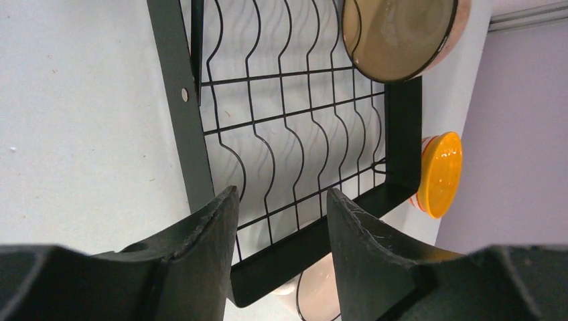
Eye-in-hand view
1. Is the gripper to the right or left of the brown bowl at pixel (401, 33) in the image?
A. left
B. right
A
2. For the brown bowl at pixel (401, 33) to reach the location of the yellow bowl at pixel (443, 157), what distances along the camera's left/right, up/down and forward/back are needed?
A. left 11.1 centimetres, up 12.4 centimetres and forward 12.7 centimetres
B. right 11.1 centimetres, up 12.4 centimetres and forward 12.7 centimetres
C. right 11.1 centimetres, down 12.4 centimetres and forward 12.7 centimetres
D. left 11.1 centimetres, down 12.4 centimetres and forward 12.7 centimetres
C
